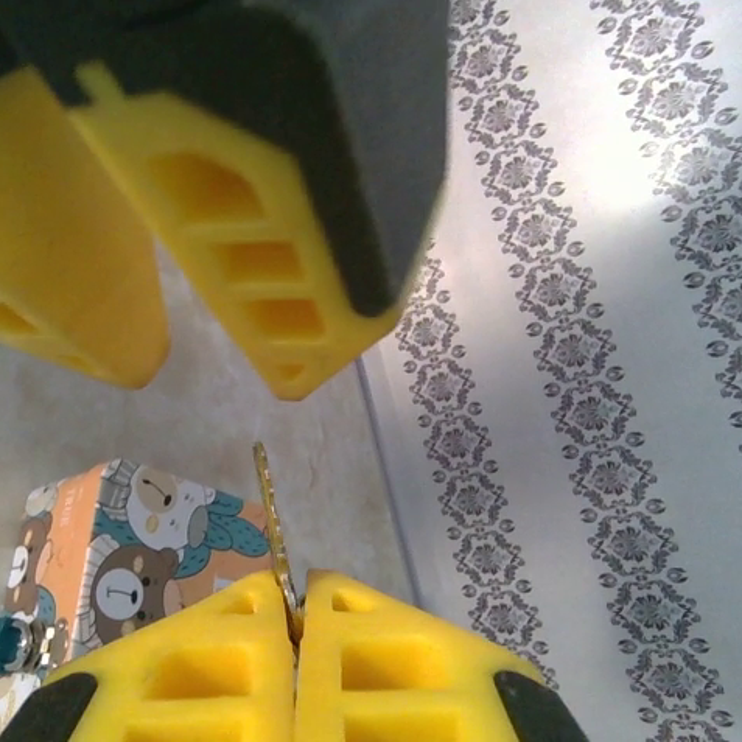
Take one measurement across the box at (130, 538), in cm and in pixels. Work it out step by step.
Actual size ≈ 12.4 cm
Endpoints: (5, 597), (227, 494)
Size in pixels = sqrt((227 - 5)^2 + (597 - 494)^2) = 245 px
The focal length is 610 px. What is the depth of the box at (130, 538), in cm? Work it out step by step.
Distance = focal length * actual size / size in pixels = 610 * 12.4 / 245 = 30.9 cm
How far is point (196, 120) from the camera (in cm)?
5.2
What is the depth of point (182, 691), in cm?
7.3
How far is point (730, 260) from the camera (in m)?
0.495
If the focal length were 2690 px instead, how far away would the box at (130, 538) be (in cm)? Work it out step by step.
Distance = focal length * actual size / size in pixels = 2690 * 12.4 / 245 = 136.1 cm
